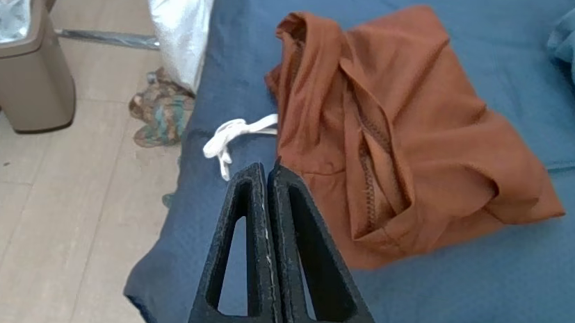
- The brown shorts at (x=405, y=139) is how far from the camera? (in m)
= 0.42
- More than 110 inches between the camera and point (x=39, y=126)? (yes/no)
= No
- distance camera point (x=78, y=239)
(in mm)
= 1029
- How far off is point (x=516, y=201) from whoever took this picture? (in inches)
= 16
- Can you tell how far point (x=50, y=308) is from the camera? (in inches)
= 37
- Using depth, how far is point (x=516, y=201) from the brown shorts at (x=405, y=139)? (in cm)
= 11
